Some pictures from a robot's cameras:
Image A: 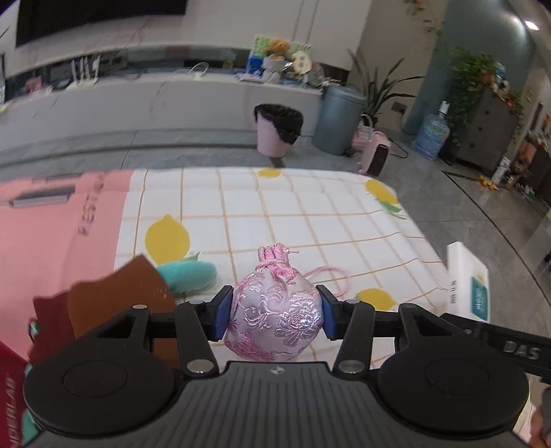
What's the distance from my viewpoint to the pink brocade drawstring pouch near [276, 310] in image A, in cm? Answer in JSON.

{"answer_cm": 11.5}

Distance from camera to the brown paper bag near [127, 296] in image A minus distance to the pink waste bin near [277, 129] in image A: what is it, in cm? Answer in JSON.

{"answer_cm": -97.6}

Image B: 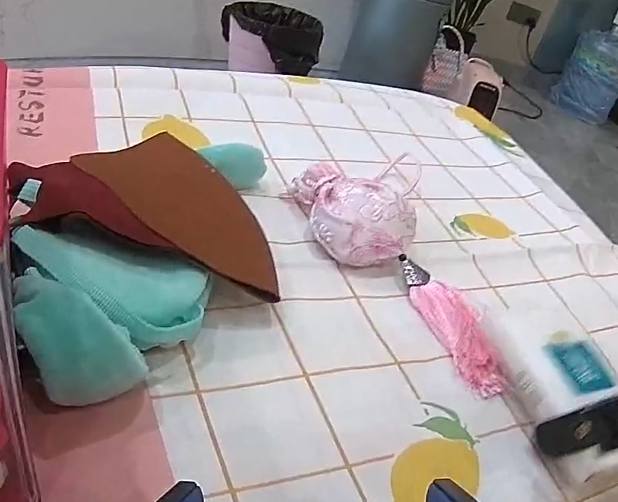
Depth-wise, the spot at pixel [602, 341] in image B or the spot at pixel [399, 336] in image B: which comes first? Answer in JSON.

{"answer": "spot at pixel [399, 336] in image B"}

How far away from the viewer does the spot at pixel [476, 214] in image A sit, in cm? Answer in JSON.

{"answer_cm": 144.9}

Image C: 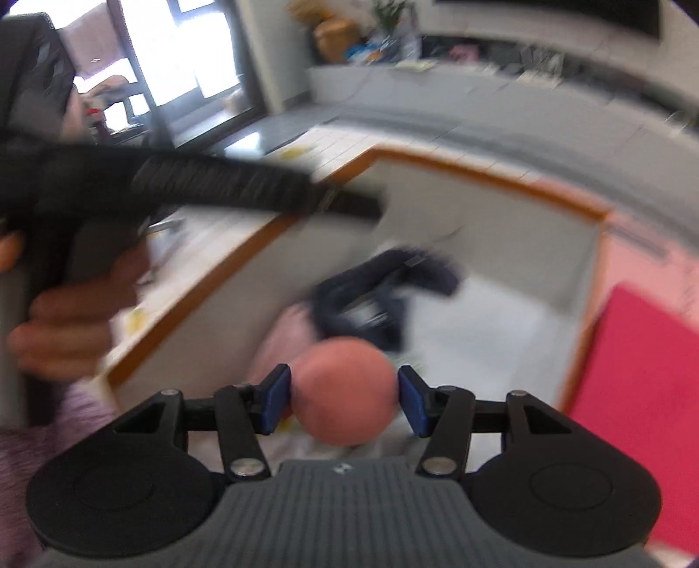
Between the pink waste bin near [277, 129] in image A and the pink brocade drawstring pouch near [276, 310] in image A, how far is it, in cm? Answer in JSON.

{"answer_cm": 113.2}

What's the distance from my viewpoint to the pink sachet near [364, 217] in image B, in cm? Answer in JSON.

{"answer_cm": 31.2}

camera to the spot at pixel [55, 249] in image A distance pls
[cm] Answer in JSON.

{"answer_cm": 19.4}

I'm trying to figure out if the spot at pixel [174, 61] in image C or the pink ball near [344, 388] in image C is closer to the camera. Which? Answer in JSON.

{"answer": "pink ball near [344, 388] in image C"}

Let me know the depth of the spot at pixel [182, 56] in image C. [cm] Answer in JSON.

{"answer_cm": 216.9}

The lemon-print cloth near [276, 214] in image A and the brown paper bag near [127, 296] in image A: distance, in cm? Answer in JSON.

{"answer_cm": 19.3}

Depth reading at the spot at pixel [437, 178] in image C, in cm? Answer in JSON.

{"answer_cm": 24.2}

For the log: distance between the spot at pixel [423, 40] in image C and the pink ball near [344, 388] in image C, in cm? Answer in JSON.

{"answer_cm": 210.2}

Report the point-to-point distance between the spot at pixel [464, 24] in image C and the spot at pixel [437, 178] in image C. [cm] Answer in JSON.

{"answer_cm": 178.1}

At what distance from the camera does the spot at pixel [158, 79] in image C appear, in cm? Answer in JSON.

{"answer_cm": 213.0}

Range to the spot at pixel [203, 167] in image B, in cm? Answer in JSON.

{"answer_cm": 31.8}

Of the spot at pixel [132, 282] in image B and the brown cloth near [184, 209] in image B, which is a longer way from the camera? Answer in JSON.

{"answer": "brown cloth near [184, 209] in image B"}

